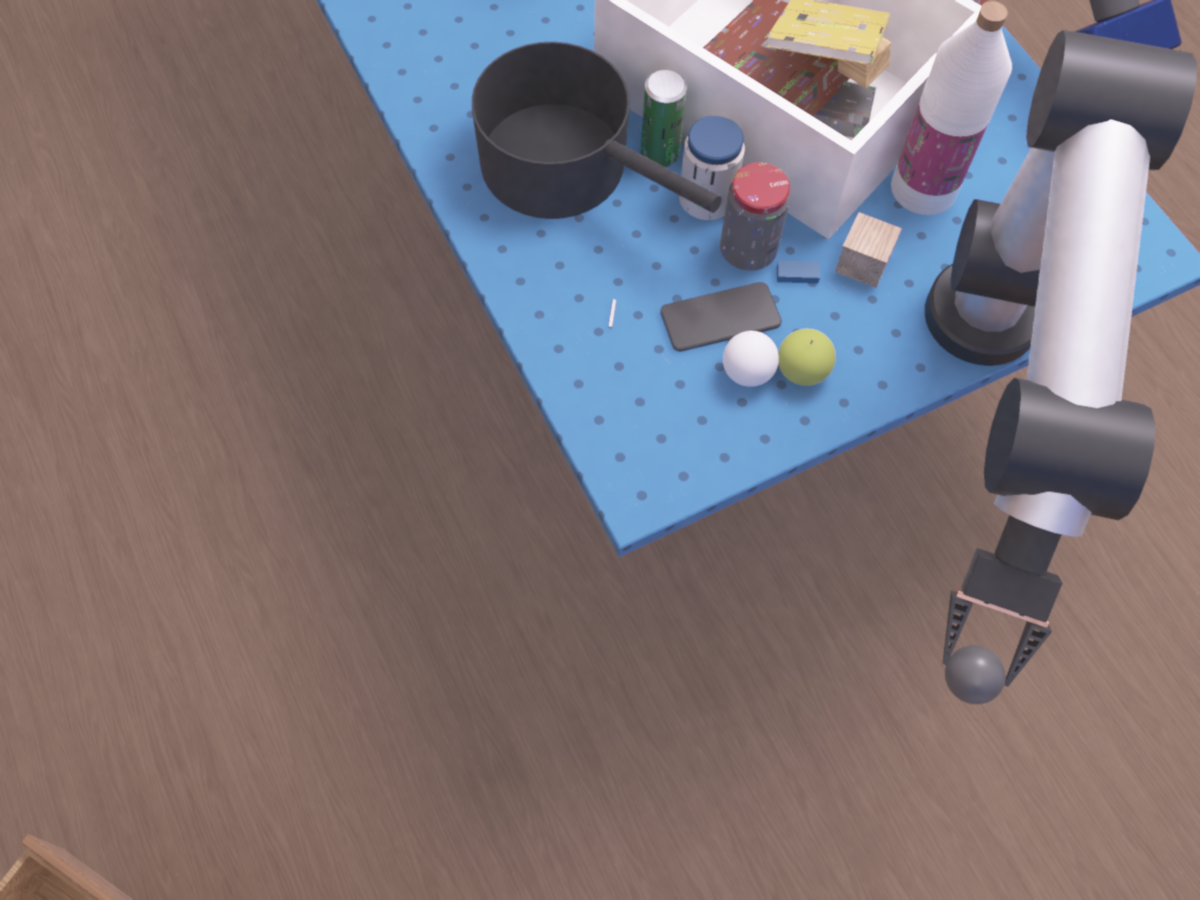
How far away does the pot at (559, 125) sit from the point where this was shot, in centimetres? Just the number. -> 169
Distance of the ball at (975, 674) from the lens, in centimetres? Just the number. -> 117
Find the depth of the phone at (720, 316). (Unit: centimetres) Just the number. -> 155
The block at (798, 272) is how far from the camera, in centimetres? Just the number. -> 158
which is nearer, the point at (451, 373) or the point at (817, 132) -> point at (817, 132)
